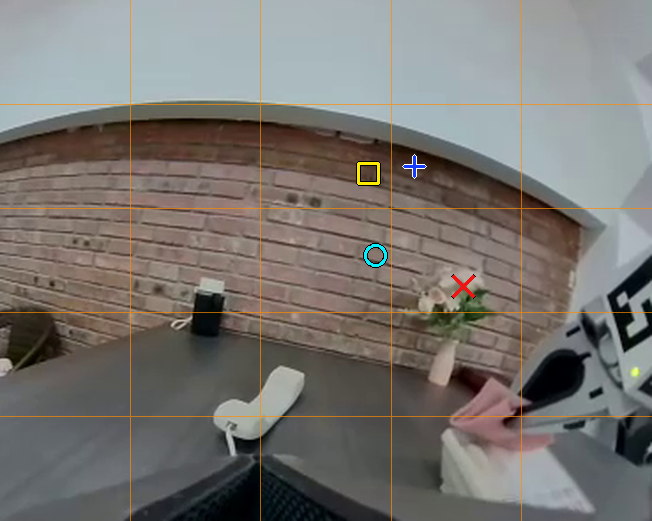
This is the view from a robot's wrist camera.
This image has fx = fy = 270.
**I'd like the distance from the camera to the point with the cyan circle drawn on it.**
84.8 centimetres, roughly.

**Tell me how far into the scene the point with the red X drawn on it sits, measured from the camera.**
About 67.3 centimetres.

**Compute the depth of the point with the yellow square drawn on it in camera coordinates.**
Depth: 87.2 centimetres.

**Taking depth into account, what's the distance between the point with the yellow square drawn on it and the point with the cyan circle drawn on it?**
~25.7 centimetres

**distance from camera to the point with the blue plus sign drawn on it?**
89.3 centimetres from the camera.

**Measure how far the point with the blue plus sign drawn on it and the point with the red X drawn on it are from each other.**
Close to 42.7 centimetres.

